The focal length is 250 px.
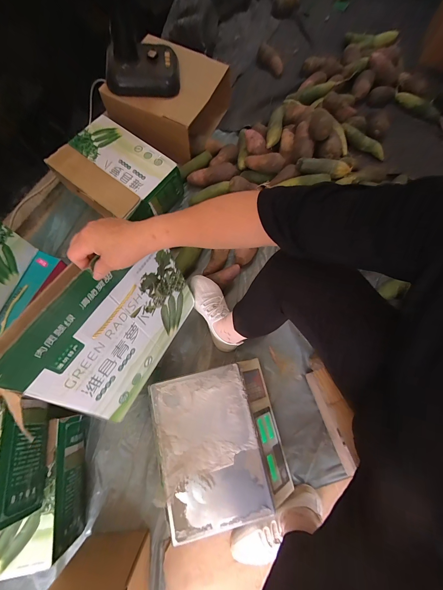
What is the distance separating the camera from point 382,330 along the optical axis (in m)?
0.433

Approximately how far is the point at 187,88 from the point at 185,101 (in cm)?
4.5

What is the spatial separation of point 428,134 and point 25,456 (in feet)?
5.754

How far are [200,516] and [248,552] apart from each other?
172mm

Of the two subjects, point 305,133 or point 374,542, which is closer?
point 374,542

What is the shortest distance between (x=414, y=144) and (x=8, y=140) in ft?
5.160

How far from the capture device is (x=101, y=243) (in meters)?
0.329

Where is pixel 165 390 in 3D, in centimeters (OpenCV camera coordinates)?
(-14.0, 23.9, 62.5)

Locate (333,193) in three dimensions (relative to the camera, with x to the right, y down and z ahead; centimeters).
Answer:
(12.2, -11.1, 27.3)

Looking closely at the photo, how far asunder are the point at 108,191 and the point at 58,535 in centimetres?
87.3

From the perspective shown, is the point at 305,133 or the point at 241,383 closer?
the point at 241,383

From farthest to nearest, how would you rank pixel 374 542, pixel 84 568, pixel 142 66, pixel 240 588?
1. pixel 142 66
2. pixel 240 588
3. pixel 84 568
4. pixel 374 542

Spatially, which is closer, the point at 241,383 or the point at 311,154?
the point at 241,383

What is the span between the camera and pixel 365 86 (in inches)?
44.05

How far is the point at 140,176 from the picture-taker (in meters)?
0.803

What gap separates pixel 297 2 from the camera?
136.7 cm

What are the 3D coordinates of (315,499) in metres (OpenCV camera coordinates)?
(0.225, 0.491, 0.603)

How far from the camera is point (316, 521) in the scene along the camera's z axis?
0.547m

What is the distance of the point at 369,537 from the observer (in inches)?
15.28

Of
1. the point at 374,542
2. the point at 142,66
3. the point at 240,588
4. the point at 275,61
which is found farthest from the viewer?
the point at 275,61

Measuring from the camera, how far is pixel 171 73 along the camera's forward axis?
0.853 meters

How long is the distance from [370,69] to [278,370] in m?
1.363

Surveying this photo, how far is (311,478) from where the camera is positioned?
672 millimetres
